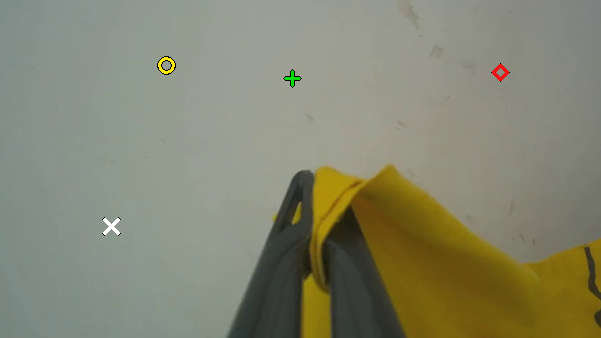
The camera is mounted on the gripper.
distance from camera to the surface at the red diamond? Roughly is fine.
16 in

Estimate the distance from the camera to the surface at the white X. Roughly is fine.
18 in

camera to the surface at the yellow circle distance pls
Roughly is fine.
17 in

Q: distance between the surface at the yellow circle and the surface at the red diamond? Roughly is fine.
17 in

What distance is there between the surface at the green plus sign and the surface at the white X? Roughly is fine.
12 in

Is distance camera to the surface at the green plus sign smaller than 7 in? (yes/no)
no

